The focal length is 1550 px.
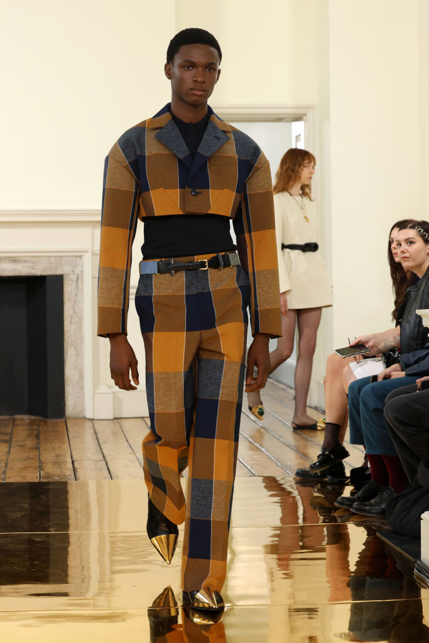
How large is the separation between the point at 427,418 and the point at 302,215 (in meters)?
4.30

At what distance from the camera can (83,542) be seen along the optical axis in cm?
503

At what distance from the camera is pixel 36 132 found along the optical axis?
962 centimetres

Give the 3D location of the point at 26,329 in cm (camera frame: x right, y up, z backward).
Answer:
(-122, -6, -1009)

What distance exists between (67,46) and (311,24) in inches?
73.6

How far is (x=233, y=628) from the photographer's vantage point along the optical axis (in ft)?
12.3

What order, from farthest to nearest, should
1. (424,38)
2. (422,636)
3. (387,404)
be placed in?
(424,38), (387,404), (422,636)

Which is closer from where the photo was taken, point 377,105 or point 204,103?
point 204,103

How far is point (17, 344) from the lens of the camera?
33.0 feet

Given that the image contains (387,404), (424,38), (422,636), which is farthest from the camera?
(424,38)

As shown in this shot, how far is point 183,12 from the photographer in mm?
10332

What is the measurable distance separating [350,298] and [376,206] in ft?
2.00

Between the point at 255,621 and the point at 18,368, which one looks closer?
the point at 255,621

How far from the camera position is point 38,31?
9.55 metres

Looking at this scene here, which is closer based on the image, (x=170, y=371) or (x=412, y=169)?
(x=170, y=371)

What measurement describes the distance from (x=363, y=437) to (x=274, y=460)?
166 centimetres

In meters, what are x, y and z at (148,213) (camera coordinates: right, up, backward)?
(-0.16, 0.27, -3.86)

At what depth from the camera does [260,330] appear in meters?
4.03

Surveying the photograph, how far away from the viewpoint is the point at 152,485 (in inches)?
161

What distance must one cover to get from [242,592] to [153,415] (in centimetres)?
63

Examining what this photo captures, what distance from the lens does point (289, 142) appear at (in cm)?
1275

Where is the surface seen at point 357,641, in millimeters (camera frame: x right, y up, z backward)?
(337, -754, -3659)

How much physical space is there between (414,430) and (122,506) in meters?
1.47
